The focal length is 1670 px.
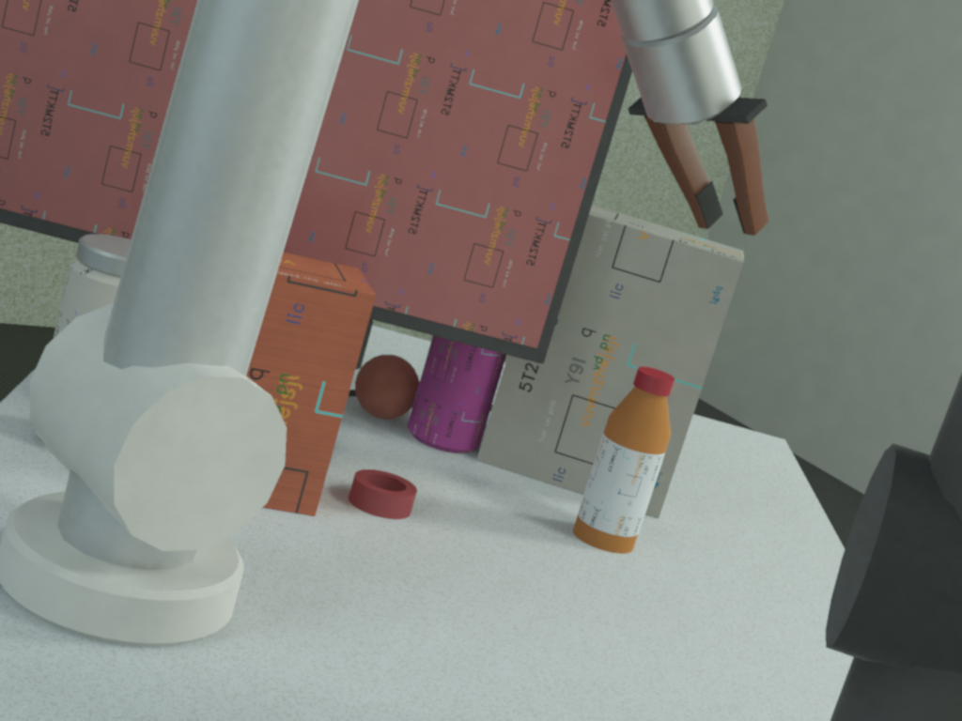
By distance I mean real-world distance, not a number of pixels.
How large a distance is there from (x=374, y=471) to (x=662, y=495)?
0.897ft

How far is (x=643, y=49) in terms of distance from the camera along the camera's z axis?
110.5cm

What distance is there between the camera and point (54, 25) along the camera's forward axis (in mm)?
1264

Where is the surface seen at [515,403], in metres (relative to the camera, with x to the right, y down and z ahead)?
(0.029, 0.036, 1.409)

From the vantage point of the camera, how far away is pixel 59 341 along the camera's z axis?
97.2cm

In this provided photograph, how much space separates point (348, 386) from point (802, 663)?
1.247 ft

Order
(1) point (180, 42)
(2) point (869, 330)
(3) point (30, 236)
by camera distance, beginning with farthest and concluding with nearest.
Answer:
1. (2) point (869, 330)
2. (3) point (30, 236)
3. (1) point (180, 42)

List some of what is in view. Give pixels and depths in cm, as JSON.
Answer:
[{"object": "ball", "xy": [386, 386], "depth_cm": 143.3}, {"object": "bottle", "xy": [627, 465], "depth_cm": 128.4}]

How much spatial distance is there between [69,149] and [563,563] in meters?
0.495

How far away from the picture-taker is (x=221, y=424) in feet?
3.037

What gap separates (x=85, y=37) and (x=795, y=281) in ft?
12.305

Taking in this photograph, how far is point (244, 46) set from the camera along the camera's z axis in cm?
88.0

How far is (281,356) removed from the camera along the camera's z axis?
1155 mm

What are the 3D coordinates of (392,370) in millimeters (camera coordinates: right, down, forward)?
(-76, 8, 1437)

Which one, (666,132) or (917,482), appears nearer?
(917,482)

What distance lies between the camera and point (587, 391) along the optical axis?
4.586 ft

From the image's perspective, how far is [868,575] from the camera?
0.795 metres

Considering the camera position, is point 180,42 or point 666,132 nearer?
point 666,132
